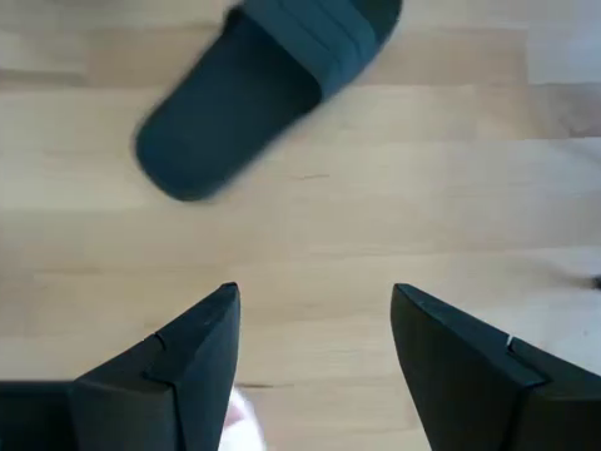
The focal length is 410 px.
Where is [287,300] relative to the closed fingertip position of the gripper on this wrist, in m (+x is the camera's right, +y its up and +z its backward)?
(-0.012, -0.039, -0.213)

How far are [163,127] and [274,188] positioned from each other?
0.097 m

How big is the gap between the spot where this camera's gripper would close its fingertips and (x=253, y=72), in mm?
219

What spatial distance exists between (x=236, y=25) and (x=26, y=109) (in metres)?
0.172

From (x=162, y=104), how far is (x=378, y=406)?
0.951 feet

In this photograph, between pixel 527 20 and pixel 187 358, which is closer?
pixel 187 358

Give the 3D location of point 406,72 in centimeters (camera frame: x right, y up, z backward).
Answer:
(8.8, 12.9, -35.0)

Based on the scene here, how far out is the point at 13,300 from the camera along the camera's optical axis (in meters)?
0.285

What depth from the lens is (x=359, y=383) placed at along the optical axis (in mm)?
331

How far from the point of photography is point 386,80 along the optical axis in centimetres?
34.6

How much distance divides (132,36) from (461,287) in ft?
1.103

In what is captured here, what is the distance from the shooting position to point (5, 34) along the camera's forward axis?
0.954 ft

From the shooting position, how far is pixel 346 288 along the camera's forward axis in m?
0.332

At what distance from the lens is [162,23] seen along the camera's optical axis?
12.34 inches

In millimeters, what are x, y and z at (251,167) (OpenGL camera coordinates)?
(-40, 46, -322)

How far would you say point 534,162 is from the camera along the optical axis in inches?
14.49

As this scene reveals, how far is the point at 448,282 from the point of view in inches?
13.72

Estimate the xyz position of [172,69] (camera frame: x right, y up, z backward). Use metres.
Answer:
(-0.102, 0.123, -0.314)

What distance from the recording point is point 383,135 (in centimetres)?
34.4

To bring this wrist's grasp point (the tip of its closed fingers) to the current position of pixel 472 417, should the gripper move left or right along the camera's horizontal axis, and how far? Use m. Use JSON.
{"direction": "right", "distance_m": 0.026}

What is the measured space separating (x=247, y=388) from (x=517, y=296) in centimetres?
24.1

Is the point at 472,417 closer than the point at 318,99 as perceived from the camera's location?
Yes

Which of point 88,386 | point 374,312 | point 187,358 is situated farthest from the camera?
point 374,312

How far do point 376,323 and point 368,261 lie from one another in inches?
2.02

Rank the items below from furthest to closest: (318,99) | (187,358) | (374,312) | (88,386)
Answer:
1. (374,312)
2. (318,99)
3. (187,358)
4. (88,386)

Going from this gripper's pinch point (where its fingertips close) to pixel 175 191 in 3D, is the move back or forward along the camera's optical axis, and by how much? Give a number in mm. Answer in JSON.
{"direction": "forward", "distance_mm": 174}
